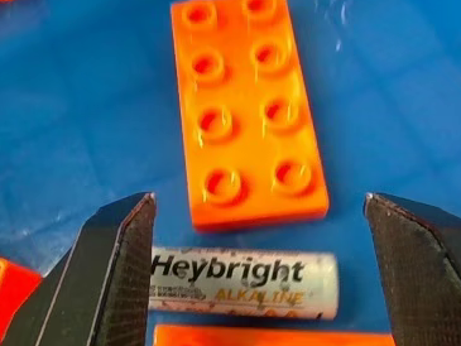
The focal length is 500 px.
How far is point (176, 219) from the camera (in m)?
0.128
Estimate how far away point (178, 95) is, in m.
0.143
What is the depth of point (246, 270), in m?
0.112
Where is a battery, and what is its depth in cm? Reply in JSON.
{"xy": [241, 284], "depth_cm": 11.1}
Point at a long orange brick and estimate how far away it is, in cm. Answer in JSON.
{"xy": [250, 109], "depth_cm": 12.7}
